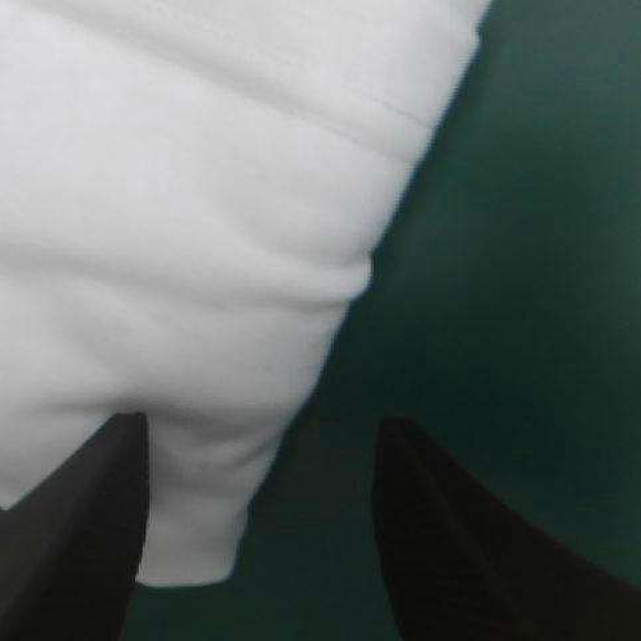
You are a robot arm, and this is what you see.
1. Give the sideways, vertical and forward/back distances from the fingertips to the white T-shirt located at (95, 200). Give it in cm. Use signs: + is right and down and forward.
(-2.8, -4.8, 0.7)
